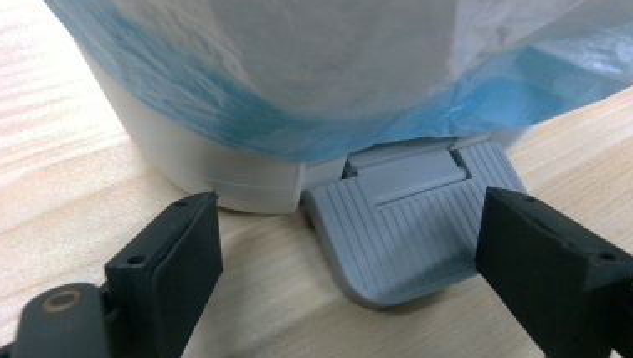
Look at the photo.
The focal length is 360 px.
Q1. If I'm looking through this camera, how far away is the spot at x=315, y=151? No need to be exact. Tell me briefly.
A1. The depth of the spot at x=315, y=151 is 9 centimetres.

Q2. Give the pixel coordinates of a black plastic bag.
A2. I don't see any black plastic bag in this image.

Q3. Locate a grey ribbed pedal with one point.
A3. x=411, y=235

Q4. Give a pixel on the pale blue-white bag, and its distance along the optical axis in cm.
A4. x=317, y=61, 6 centimetres

